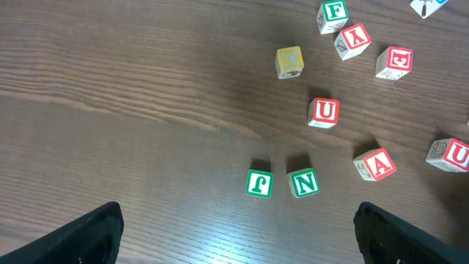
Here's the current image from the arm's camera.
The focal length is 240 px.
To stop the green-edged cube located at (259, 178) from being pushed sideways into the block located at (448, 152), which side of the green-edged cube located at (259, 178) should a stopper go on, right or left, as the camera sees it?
right
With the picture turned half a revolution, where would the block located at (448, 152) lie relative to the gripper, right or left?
left
